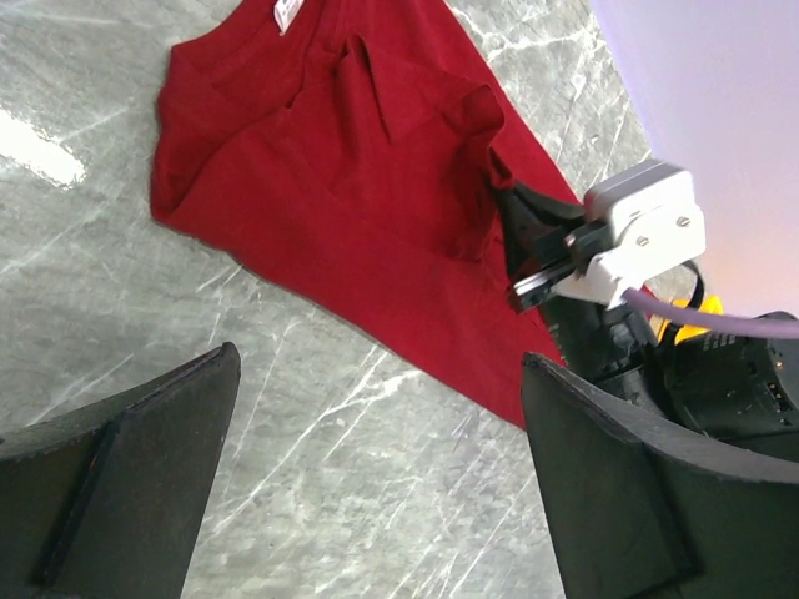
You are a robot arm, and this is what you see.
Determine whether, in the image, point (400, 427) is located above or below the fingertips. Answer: Below
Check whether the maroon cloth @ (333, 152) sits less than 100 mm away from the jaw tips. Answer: No
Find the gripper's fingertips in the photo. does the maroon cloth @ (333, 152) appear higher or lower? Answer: Higher
